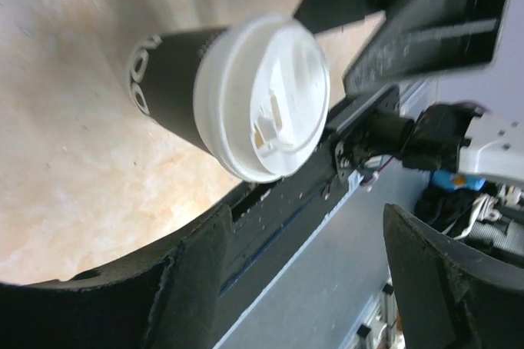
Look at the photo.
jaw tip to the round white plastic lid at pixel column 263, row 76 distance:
6 cm
